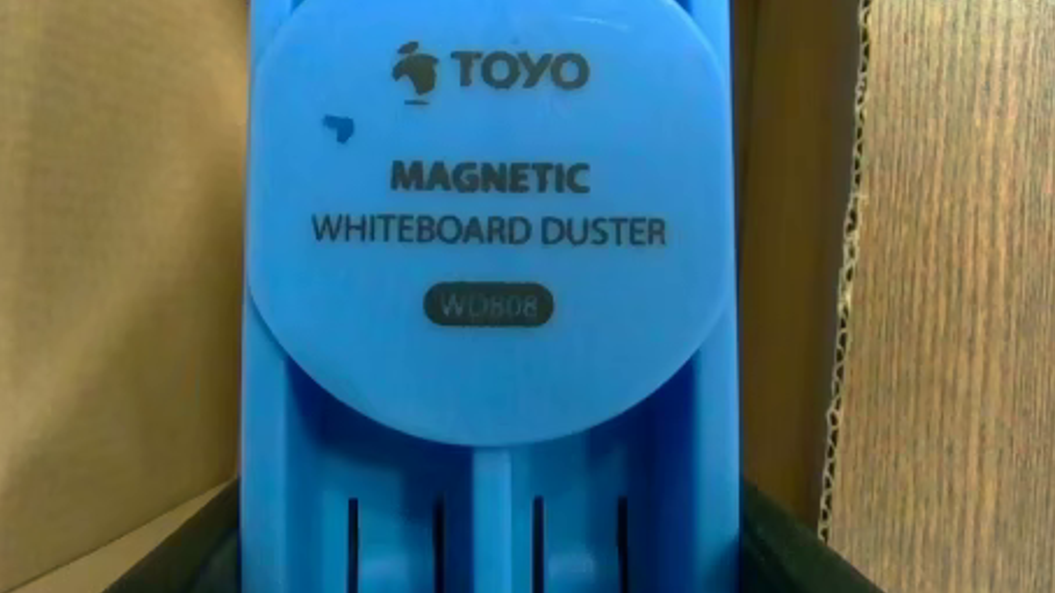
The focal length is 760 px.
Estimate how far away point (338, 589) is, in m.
0.08
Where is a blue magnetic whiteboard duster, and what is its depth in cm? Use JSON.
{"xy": [493, 405], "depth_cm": 7.2}
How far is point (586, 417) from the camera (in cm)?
7.2
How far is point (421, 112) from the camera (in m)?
0.07
